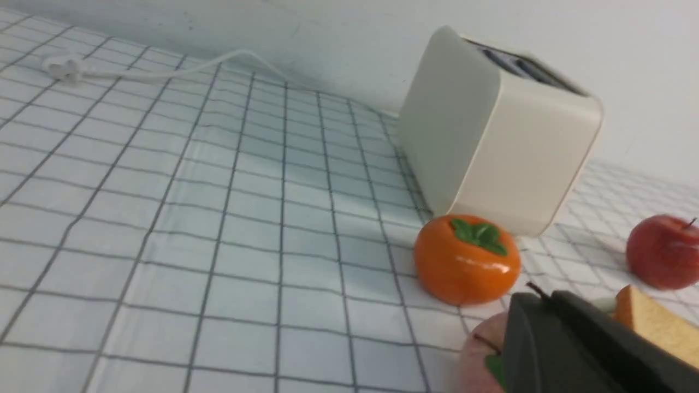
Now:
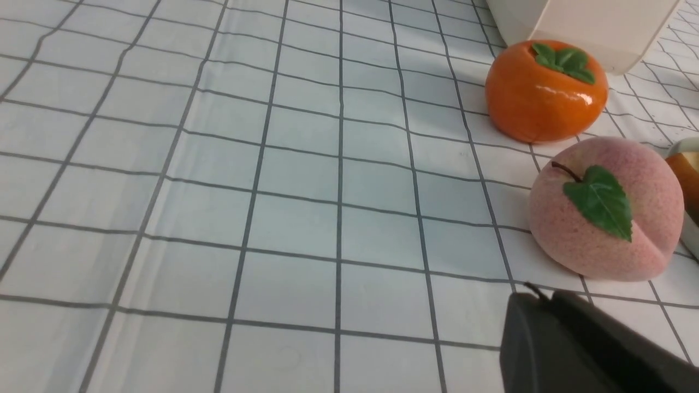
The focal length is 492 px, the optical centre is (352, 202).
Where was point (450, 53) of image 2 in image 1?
[382, 218]
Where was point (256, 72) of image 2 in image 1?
[199, 241]
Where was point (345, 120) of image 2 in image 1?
[284, 287]
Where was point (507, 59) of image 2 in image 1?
[431, 232]
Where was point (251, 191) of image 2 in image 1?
[187, 366]
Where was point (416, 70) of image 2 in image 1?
[352, 235]
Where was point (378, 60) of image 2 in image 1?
[317, 226]
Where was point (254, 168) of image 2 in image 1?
[191, 341]
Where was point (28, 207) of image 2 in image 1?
out of view
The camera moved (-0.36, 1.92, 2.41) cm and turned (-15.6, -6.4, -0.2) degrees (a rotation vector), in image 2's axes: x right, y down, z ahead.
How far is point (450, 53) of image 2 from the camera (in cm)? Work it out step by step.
In image 1: (382, 218)
Lens distortion: small
With the camera's turn undone = (382, 218) rotated by (15.6, 6.4, 0.2) degrees = (440, 81)
Shift in y = 81 − 53 = 28 px
Pixels from centre = 81 − 202 = -121 px
Depth = (focal length × move down − pixels from centre × move ahead) / shift = (492 × 1.92 − (-121) × 2.41) / 28 = (944.64 − (-291.61)) / 28 = 1236.25 / 28 = 44.2 cm
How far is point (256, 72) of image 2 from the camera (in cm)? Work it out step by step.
In image 1: (199, 241)
Lens distortion: small
With the camera's turn undone = (199, 241) rotated by (15.6, 6.4, 0.2) degrees = (256, 106)
Shift in y = 106 − 72 = 34 px
Pixels from centre = 106 − 202 = -96 px
Depth = (focal length × move down − pixels from centre × move ahead) / shift = (492 × 1.92 − (-96) × 2.41) / 34 = (944.64 − (-231.36)) / 34 = 1176 / 34 = 34.6 cm
